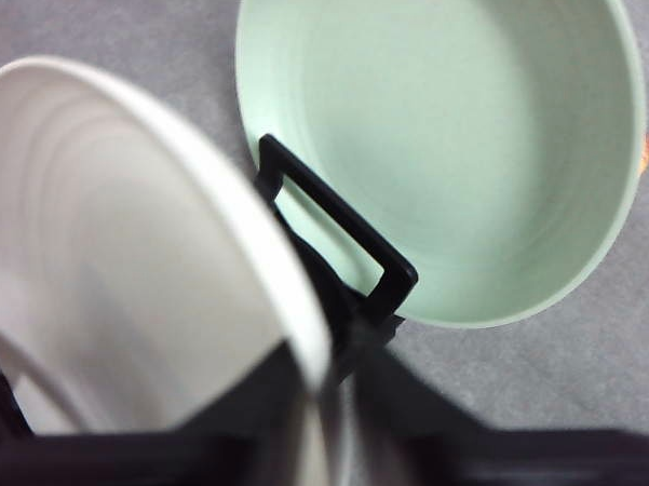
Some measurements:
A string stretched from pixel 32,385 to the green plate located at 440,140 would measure 0.214 m.
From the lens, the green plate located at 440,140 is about 0.223 m away.
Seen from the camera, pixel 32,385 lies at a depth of 0.222 m.
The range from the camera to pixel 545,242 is 0.196 m.
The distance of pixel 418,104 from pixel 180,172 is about 0.119 m.
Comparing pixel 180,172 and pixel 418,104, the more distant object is pixel 418,104.
